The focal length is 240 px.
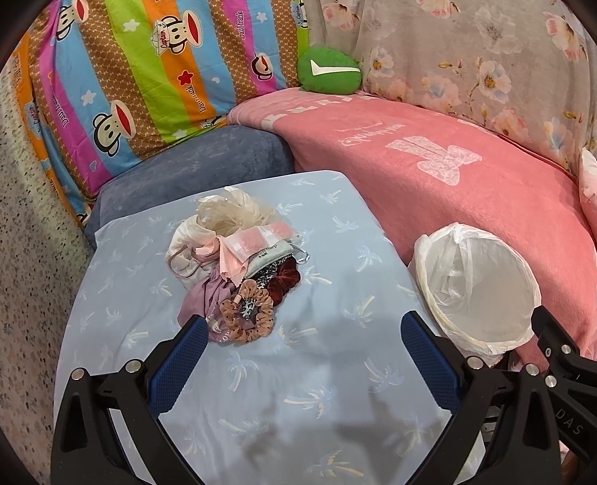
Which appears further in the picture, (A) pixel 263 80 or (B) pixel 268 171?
(A) pixel 263 80

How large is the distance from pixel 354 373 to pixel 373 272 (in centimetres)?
15.2

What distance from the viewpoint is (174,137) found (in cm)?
85.7

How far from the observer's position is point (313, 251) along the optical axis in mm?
372

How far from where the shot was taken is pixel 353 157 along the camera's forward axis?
0.55 meters

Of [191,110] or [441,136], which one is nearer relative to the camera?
[441,136]

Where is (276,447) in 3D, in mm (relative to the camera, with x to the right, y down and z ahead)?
(-25, 215, 178)

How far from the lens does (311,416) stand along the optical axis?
0.662 ft

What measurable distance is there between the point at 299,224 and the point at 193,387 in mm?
312

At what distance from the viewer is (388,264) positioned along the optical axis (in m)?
0.34

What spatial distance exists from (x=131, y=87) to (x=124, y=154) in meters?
0.28

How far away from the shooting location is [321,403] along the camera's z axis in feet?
0.70

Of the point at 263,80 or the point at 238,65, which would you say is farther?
the point at 263,80

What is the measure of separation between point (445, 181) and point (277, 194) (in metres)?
0.37

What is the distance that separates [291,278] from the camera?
316 mm

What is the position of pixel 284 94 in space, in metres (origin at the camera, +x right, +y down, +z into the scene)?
(-0.076, -0.748, 1.022)

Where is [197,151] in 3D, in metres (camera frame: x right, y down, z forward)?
(-0.387, -0.346, 0.797)

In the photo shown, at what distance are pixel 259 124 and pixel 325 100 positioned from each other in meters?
0.34

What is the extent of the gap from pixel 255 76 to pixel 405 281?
111.0 cm

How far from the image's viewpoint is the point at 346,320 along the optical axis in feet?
0.93

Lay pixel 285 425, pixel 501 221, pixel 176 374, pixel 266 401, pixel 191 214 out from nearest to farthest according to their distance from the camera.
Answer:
1. pixel 176 374
2. pixel 285 425
3. pixel 266 401
4. pixel 501 221
5. pixel 191 214

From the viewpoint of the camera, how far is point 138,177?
699mm

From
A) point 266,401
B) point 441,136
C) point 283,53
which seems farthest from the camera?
point 283,53
